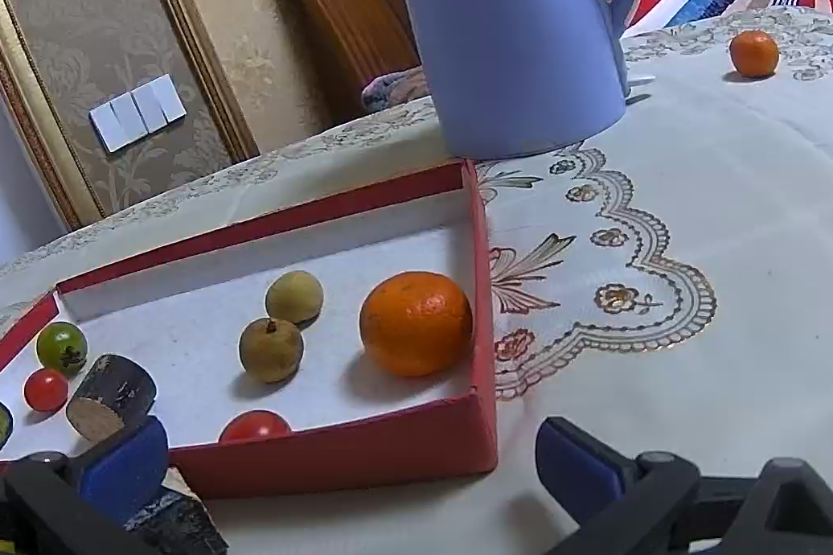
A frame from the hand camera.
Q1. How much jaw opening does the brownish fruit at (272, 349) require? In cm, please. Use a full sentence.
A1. Edge to edge, the brownish fruit at (272, 349) spans 2.8 cm.

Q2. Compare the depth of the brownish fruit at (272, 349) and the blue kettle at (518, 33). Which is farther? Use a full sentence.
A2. Ranking the brownish fruit at (272, 349) and the blue kettle at (518, 33) by depth, the farther comes out as the blue kettle.

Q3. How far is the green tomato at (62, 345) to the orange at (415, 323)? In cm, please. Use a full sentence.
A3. The Euclidean distance from the green tomato at (62, 345) to the orange at (415, 323) measures 24.0 cm.

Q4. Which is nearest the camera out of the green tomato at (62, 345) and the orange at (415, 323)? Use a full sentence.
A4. Depth-wise, of the green tomato at (62, 345) and the orange at (415, 323), the nearer is the orange.

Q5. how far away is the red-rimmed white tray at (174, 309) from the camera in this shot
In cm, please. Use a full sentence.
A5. The red-rimmed white tray at (174, 309) has a depth from the camera of 38.0 cm.

